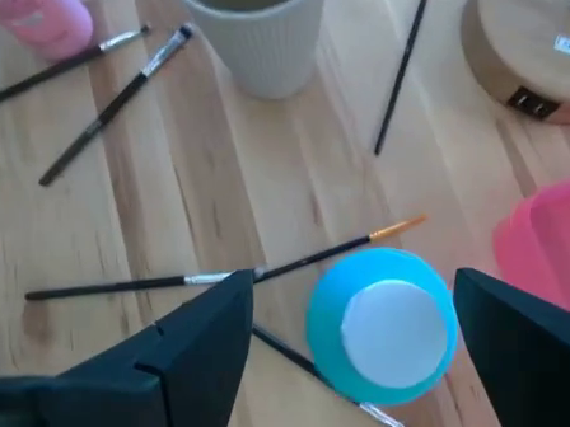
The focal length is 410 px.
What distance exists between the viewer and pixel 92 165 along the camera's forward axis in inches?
11.74

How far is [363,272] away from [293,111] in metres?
0.19

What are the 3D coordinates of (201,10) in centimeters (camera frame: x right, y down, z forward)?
(-3.7, -9.2, 19.0)

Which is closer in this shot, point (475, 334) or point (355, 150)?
point (475, 334)

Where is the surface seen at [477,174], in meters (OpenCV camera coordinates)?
(0.132, -0.027, 0.272)

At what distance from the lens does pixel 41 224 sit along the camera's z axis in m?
0.29

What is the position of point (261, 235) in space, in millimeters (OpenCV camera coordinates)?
(-15, 15, 278)

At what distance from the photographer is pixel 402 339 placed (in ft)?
0.34

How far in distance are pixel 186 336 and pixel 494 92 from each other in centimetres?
28.2

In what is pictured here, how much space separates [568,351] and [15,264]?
0.32m

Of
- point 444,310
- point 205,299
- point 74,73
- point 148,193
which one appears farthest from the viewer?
point 74,73

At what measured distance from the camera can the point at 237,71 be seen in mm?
258

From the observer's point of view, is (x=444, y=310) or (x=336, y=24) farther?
(x=336, y=24)

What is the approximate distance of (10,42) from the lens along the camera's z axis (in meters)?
0.32

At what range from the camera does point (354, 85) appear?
29.2cm

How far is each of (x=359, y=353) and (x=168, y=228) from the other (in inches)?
8.16

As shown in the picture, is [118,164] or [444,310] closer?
[444,310]

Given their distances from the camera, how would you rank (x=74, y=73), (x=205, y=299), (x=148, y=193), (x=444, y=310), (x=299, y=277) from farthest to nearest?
(x=74, y=73)
(x=148, y=193)
(x=299, y=277)
(x=444, y=310)
(x=205, y=299)

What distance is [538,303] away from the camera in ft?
0.25

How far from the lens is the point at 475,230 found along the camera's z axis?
10.44 inches

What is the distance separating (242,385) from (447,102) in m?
0.24

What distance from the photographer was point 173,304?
275 millimetres

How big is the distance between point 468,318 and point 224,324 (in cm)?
5.6
